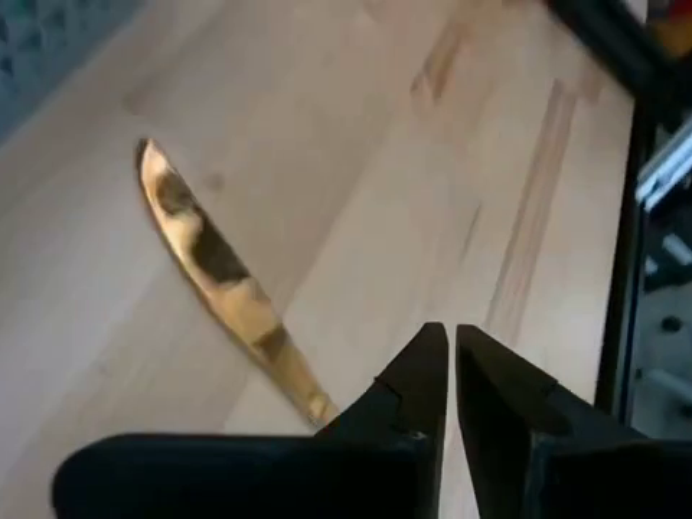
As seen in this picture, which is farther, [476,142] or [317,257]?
[476,142]

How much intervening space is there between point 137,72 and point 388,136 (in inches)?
4.59

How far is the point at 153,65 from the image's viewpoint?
194mm

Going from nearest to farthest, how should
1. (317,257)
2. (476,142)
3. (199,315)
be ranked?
(199,315), (317,257), (476,142)

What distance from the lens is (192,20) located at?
0.208 m

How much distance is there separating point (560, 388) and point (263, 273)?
138 millimetres

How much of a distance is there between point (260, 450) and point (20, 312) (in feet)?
0.481

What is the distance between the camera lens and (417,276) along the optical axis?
22.5cm

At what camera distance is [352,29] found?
0.835 feet

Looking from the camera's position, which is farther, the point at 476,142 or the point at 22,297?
the point at 476,142

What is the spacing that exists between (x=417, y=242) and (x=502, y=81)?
15.4 cm

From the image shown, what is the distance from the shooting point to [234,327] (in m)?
0.177

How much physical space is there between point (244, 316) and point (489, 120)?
0.662 feet

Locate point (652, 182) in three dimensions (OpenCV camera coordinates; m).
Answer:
(0.241, -0.061, 0.345)

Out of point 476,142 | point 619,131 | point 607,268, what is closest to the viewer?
point 476,142

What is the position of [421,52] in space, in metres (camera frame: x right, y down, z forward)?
(0.046, -0.124, 0.277)

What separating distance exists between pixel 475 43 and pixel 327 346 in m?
0.232

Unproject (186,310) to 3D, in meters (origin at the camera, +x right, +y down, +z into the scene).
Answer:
(-0.056, 0.018, 0.172)

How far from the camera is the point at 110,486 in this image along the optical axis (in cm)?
3.8

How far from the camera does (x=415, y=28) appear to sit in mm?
281

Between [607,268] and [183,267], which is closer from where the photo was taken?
[183,267]

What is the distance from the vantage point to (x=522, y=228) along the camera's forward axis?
27.4cm

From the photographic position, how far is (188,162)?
0.188 meters
